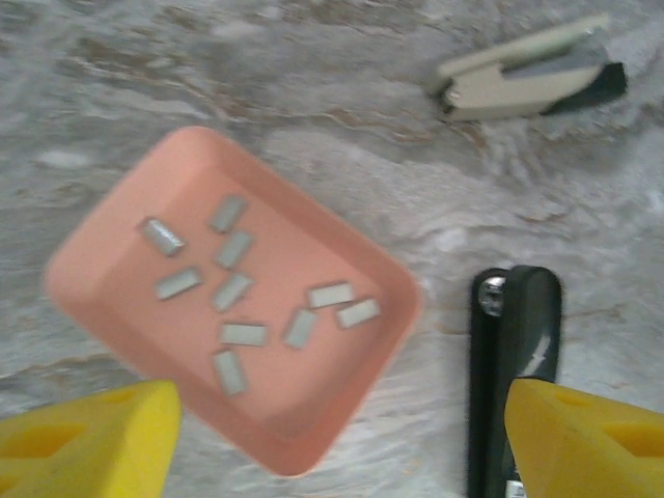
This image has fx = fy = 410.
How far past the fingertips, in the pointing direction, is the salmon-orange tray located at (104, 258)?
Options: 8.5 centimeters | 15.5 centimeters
15.5 centimeters
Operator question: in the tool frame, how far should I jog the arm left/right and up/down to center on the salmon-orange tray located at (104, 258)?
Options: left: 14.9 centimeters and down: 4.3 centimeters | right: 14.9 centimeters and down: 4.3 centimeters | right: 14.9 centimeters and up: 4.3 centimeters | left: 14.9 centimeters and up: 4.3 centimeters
left: 14.9 centimeters and down: 4.3 centimeters
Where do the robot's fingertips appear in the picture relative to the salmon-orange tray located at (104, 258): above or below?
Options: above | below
below
